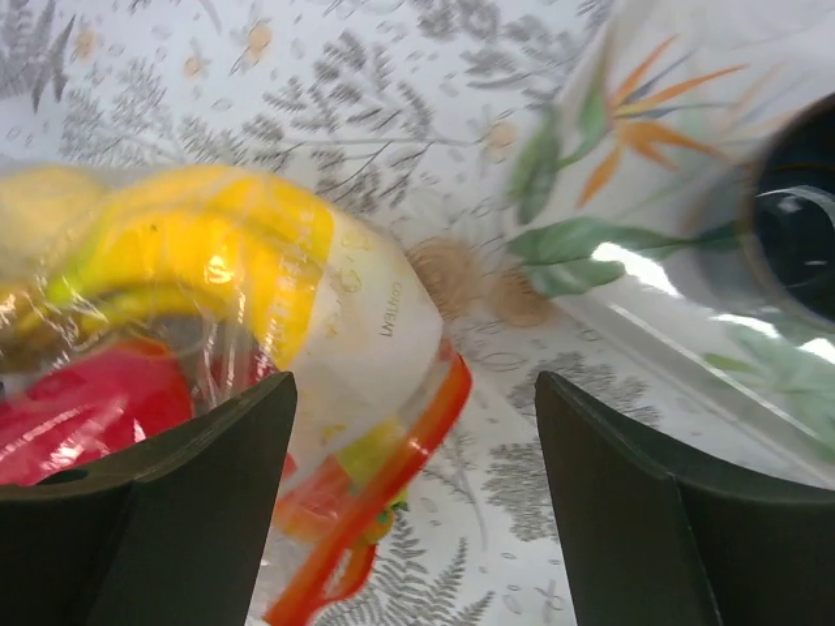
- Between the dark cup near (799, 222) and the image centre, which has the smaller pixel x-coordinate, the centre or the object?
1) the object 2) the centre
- 2
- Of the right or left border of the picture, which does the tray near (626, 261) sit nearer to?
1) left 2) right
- 2
